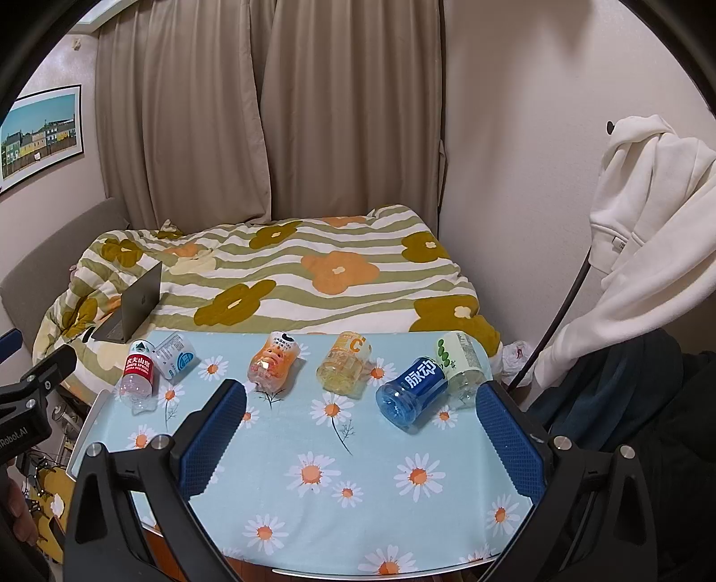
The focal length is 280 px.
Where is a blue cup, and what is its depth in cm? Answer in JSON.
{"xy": [412, 394], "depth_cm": 32.6}
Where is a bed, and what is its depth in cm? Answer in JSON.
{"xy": [291, 269], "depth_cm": 96.5}
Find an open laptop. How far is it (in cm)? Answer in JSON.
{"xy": [132, 311], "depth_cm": 71.9}
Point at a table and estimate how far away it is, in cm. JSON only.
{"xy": [313, 528], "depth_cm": 23.4}
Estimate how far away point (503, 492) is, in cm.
25.1
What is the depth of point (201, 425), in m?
0.07
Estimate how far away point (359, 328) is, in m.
0.66
